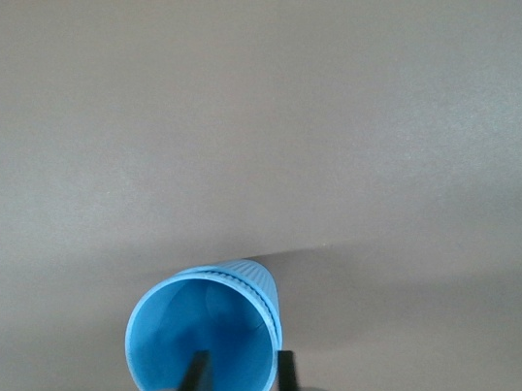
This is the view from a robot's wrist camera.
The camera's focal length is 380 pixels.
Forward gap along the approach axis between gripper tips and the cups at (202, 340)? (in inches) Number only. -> 4.0
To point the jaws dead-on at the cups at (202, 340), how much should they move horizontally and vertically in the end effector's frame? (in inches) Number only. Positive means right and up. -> (-1.4, -1.1)
